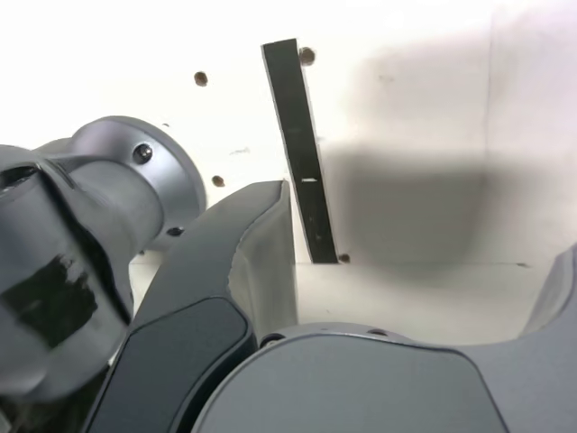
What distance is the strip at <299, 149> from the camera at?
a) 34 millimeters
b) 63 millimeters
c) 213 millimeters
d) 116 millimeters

c

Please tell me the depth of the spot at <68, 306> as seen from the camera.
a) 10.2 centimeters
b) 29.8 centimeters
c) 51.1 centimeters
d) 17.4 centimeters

d

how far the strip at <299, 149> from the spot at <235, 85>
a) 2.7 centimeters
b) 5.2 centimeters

b

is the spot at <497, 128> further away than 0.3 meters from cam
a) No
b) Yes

a

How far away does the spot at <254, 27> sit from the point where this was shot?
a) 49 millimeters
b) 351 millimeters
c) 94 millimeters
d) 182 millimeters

d

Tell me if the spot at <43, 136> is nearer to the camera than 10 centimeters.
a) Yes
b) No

b

